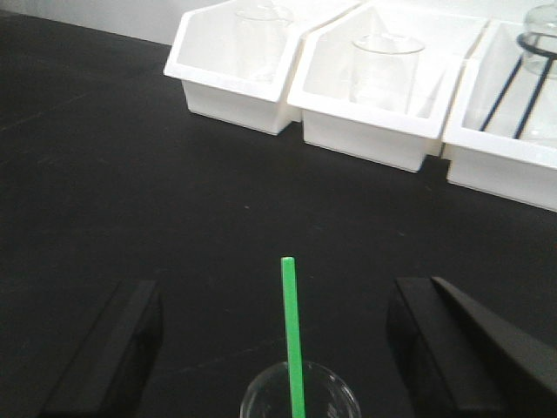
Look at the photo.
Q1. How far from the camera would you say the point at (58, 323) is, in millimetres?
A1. 281 millimetres

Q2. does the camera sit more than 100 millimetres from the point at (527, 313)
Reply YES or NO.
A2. YES

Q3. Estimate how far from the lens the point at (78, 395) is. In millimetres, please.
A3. 72 millimetres

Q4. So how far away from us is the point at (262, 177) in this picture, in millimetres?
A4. 428 millimetres

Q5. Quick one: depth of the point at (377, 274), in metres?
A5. 0.322 metres

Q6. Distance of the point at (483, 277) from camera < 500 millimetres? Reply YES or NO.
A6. YES

